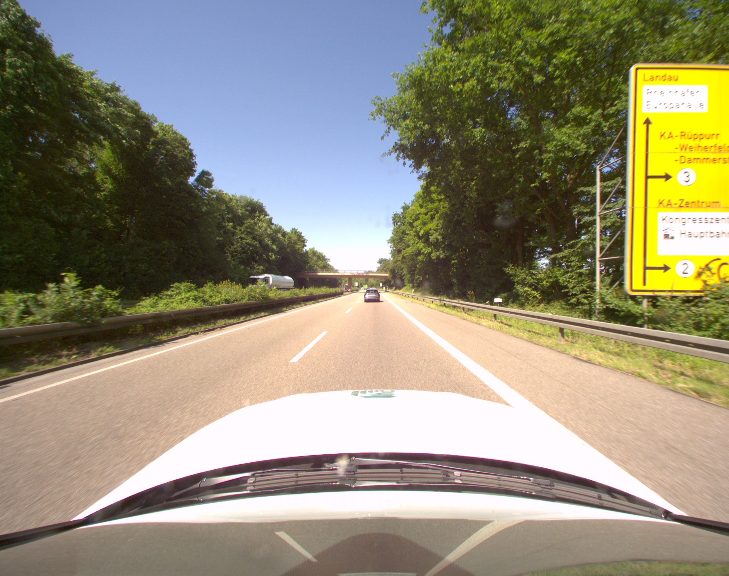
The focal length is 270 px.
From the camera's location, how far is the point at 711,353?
156 inches

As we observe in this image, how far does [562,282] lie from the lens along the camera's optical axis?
11.2m

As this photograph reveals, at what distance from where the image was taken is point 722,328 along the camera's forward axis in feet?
18.7

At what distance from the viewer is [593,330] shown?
19.9 feet

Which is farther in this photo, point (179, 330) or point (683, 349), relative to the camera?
point (179, 330)

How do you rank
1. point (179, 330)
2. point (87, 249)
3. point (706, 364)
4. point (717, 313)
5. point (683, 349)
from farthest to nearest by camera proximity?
point (87, 249) → point (179, 330) → point (717, 313) → point (706, 364) → point (683, 349)

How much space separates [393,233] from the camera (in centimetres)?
4419

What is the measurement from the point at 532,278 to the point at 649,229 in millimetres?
7333

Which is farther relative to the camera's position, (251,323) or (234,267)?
(234,267)

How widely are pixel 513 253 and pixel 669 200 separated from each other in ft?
35.0

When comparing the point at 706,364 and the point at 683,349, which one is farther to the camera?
the point at 706,364

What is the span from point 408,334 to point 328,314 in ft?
27.4

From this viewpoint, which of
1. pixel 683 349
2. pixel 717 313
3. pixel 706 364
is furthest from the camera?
pixel 717 313

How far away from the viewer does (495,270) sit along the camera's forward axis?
17790 millimetres

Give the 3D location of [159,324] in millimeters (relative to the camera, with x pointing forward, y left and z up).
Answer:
(9210, 7102, -1259)

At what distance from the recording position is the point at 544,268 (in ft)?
41.0

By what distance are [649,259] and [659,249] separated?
1.02ft

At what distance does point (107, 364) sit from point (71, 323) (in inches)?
57.3

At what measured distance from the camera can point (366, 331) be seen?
966 cm

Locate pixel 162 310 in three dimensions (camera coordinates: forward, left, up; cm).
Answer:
(937, 712, -83)

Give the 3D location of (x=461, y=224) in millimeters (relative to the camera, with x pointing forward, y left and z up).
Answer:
(20165, -6796, 4539)

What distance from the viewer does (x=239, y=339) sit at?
8.50 m

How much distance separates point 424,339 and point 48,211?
30.6 m
